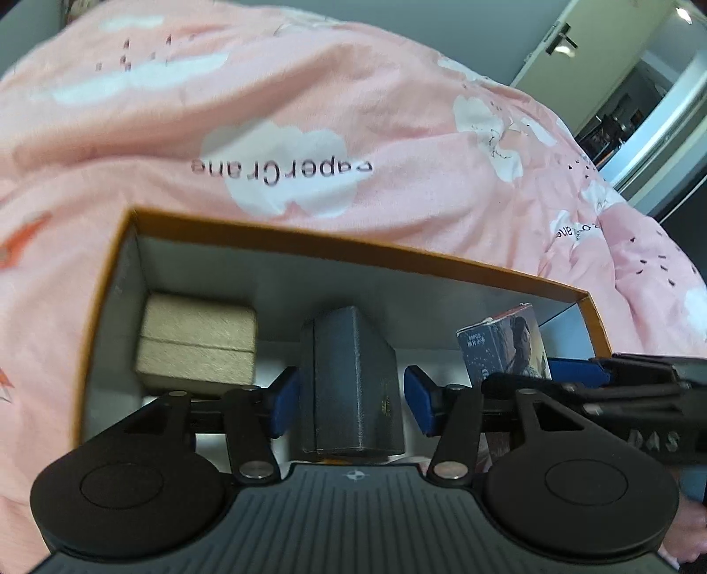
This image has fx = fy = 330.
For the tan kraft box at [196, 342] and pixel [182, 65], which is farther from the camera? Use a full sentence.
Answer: Checking the tan kraft box at [196, 342] against pixel [182, 65], the farther from the camera turns out to be pixel [182, 65].
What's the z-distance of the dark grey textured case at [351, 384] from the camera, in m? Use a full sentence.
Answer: The image puts the dark grey textured case at [351, 384] at a depth of 0.139 metres.
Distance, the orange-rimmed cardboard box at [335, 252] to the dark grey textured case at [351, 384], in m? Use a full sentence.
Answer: Measured in 3D, the distance from the orange-rimmed cardboard box at [335, 252] to the dark grey textured case at [351, 384] is 0.058 metres.
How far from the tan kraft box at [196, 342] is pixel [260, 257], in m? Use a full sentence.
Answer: The distance from pixel [260, 257] to the tan kraft box at [196, 342] is 0.052 metres.
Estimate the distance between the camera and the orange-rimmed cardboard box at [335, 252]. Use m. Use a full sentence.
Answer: From the lens, the orange-rimmed cardboard box at [335, 252] is about 0.143 metres away.
